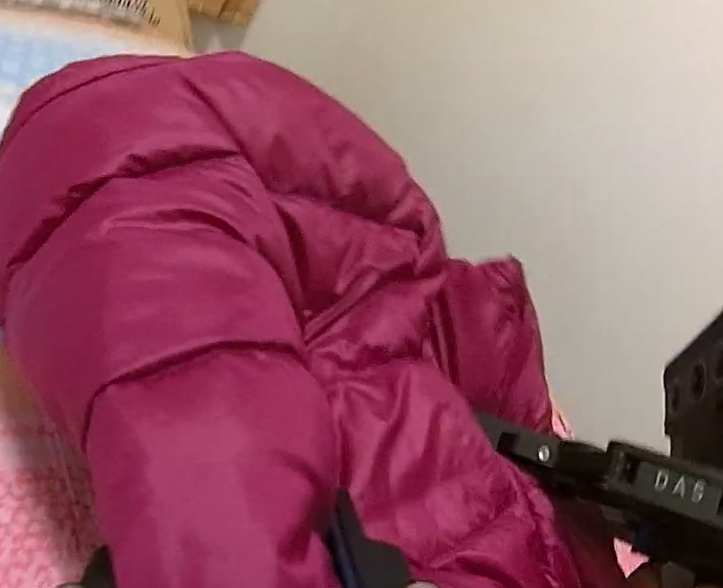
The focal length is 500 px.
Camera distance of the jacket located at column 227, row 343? The jacket located at column 227, row 343 sits about 9.3 centimetres away.
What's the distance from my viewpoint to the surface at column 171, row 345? It's roughly 8.8 centimetres from the lens.
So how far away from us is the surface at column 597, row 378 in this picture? Roughly 117.6 centimetres from the viewpoint.
